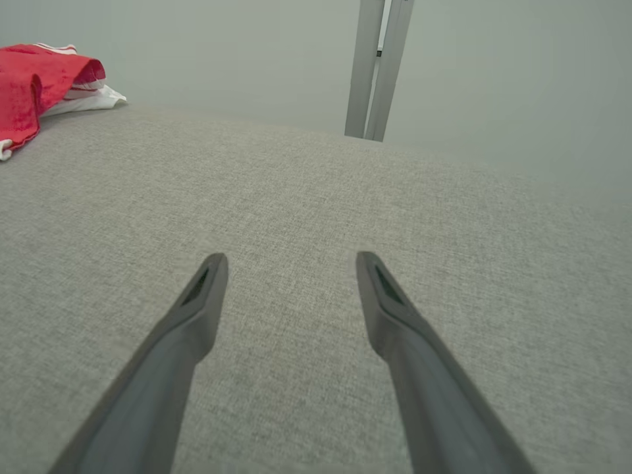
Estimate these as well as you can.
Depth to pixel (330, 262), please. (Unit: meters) 0.169 meters
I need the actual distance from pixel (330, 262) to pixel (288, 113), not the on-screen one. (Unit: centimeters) 55.2 centimeters
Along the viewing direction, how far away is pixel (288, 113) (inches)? 25.6 inches
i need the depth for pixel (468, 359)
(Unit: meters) 0.135 meters
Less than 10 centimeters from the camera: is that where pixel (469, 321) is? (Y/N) N
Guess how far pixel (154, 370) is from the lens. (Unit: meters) 0.063 meters
